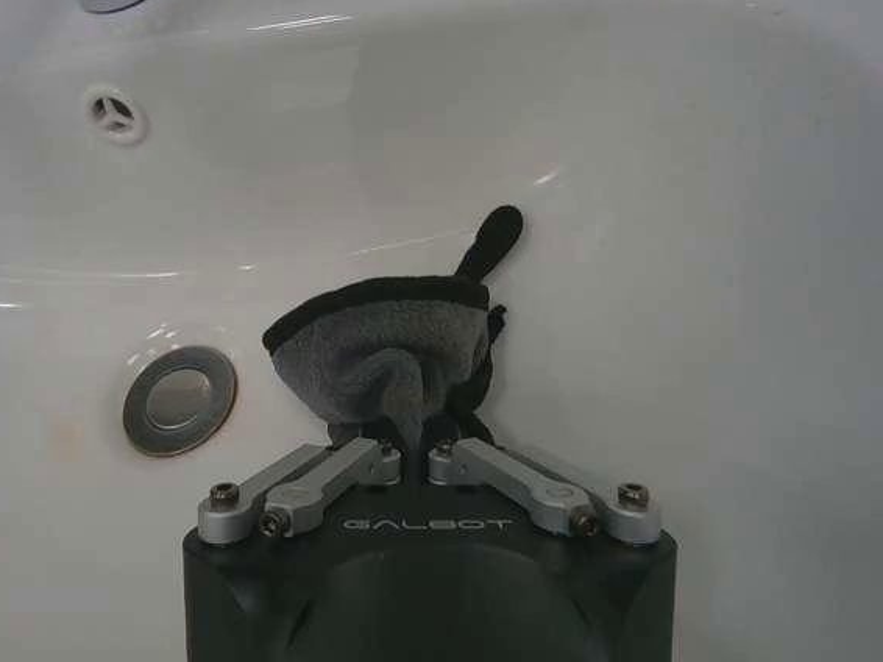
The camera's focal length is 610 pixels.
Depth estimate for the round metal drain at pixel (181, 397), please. 29.9cm
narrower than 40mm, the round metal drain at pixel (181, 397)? no
